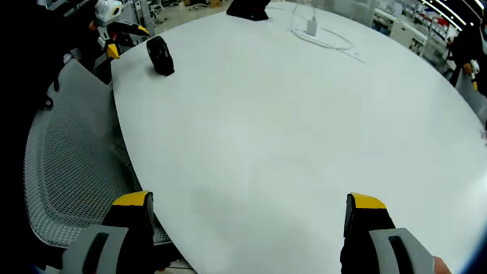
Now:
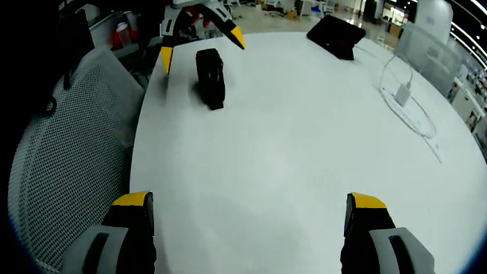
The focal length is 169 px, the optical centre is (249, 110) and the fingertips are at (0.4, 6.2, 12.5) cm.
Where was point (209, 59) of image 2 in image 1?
[157, 42]
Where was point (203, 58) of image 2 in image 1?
[152, 44]
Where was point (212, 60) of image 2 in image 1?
[159, 43]
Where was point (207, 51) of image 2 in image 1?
[154, 39]
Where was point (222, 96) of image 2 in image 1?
[172, 64]
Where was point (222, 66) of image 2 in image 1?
[166, 45]
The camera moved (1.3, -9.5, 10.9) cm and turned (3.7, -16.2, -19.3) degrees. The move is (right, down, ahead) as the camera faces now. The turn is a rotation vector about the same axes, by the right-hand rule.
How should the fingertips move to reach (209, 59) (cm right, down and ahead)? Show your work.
Same point in image 1: (157, 42)
Lens distortion: too large to triangulate
Depth by eye ≈ 29.2 cm
Right of the camera ≈ -7.4 cm
Down from the camera ≈ -9.4 cm
From the fingertips = (right, down, depth) - fingertips = (-7.4, -9.4, 29.2) - (0.4, 6.2, 12.5) = (-7.8, -15.6, 16.7) cm
Would closing now pinch that exact spot? no
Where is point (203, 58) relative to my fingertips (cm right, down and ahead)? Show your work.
Same point in image 1: (152, 44)
Lens distortion: too large to triangulate
Depth by eye ≈ 29.3 cm
Right of the camera ≈ -8.5 cm
Down from the camera ≈ -9.7 cm
From the fingertips = (right, down, depth) - fingertips = (-8.5, -9.7, 29.3) - (0.4, 6.2, 12.5) = (-8.9, -15.9, 16.8) cm
Would closing now pinch that exact spot? no
